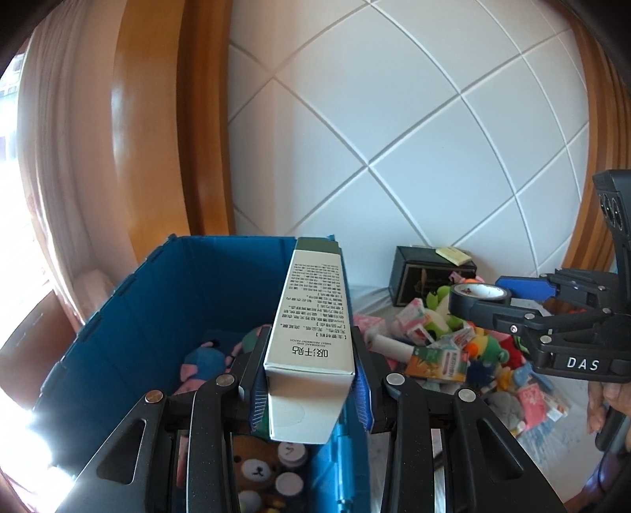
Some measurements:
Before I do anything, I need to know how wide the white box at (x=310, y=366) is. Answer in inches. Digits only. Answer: 1.4
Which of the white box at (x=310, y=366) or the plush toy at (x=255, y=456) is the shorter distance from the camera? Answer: white box
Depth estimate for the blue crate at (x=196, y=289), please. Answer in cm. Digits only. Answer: 60.3
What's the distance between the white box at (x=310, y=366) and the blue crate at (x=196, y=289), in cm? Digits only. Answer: 59.9
